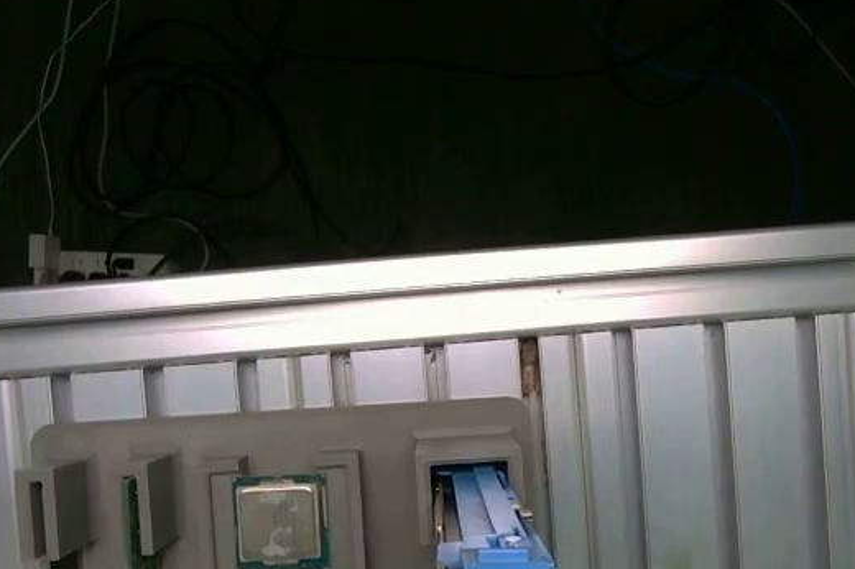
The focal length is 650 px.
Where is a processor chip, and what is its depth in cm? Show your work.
Position in the image: (281, 527)
Endpoints: (279, 477), (283, 567)
Size in pixels = sqrt((283 - 279)^2 + (567 - 477)^2) = 90 px
Actual size: about 3.6 cm
Depth = focal length * actual size / size in pixels = 650 * 3.6 / 90 = 26.0 cm
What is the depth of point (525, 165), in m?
1.098
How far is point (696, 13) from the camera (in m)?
1.095
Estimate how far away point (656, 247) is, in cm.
27.5
